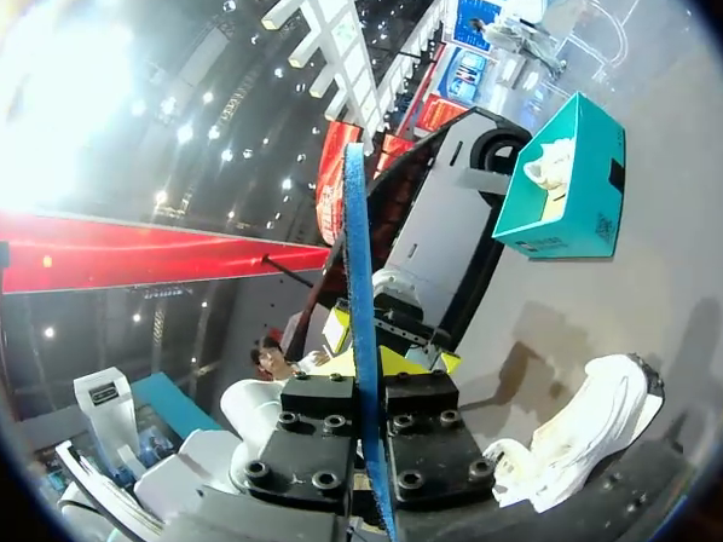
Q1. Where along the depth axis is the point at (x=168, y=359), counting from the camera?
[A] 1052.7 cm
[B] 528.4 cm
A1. [B] 528.4 cm

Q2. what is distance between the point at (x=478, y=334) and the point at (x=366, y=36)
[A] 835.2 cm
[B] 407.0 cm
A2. [A] 835.2 cm

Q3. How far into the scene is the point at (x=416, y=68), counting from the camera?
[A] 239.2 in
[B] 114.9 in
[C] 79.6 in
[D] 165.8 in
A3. [A] 239.2 in

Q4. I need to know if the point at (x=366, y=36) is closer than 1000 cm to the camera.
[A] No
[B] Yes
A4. [B] Yes

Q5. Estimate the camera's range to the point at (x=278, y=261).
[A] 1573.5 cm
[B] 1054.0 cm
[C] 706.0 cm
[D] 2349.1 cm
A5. [C] 706.0 cm

